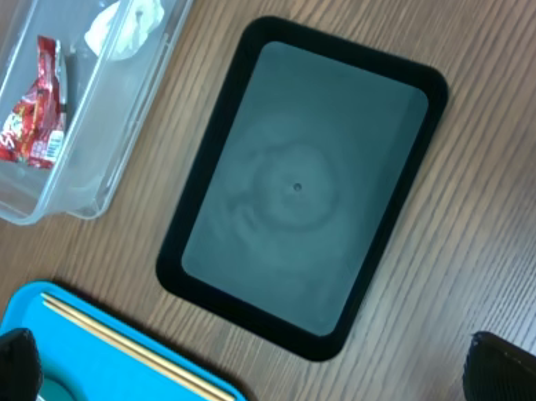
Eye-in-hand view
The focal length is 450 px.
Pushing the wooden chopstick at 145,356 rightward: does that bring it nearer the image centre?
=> yes
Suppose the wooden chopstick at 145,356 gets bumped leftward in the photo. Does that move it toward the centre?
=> no
